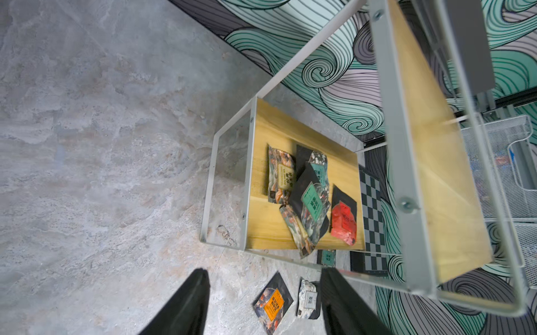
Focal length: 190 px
Estimate the distance from the camera to the red sachet near (344, 222).

Somewhere near 34 cm.

left shift needed to align gripper with the red sachet near (344, 222)?

no

